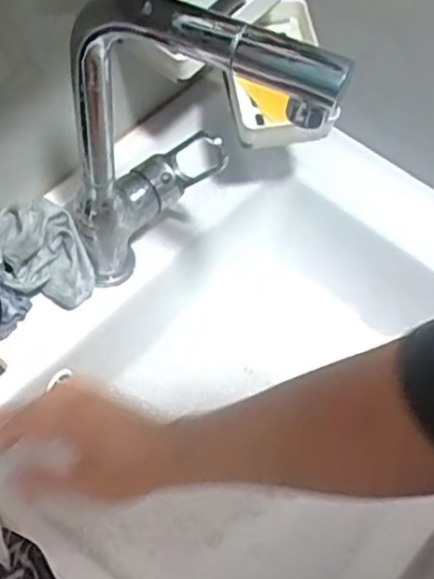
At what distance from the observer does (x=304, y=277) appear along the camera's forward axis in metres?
0.637

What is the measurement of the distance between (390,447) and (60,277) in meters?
0.274

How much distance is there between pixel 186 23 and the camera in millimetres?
338

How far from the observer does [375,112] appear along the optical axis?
63.9cm

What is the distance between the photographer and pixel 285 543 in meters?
0.546

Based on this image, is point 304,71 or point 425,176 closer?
point 304,71

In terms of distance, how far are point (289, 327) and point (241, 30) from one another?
0.352 meters

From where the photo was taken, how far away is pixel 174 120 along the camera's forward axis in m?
0.649

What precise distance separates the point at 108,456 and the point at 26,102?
301 millimetres

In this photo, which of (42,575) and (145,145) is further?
(145,145)

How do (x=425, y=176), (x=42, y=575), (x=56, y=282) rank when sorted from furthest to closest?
1. (x=425, y=176)
2. (x=56, y=282)
3. (x=42, y=575)

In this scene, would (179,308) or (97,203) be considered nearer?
(97,203)

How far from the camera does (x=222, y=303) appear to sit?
638 mm

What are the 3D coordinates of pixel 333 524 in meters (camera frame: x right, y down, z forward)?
(0.093, 0.187, 0.544)

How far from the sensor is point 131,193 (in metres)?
0.519

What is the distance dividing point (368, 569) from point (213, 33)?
16.06 inches

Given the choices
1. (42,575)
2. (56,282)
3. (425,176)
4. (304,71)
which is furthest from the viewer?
(425,176)

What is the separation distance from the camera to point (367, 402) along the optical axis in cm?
44.2

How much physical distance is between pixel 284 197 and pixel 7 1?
11.46 inches

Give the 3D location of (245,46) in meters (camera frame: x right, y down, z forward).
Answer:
(0.013, -0.114, 0.330)

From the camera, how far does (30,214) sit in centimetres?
48.3

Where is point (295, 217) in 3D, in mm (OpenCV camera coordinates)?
(69, -64, 623)

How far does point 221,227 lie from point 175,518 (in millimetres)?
260
